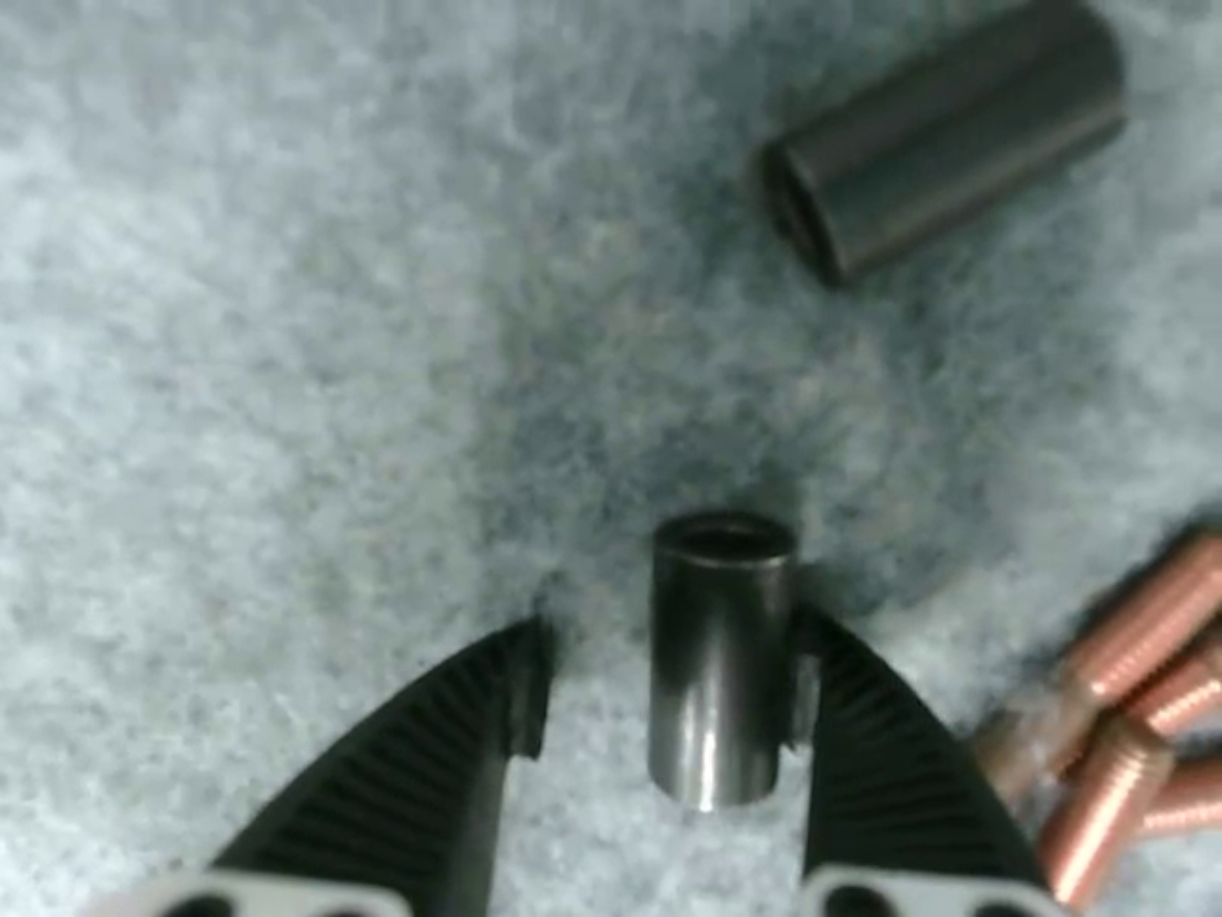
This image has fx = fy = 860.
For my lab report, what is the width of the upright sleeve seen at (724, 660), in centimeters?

The breadth of the upright sleeve seen at (724, 660) is about 1.8 centimeters.

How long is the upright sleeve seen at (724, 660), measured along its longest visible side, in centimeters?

The length of the upright sleeve seen at (724, 660) is about 3.8 centimeters.

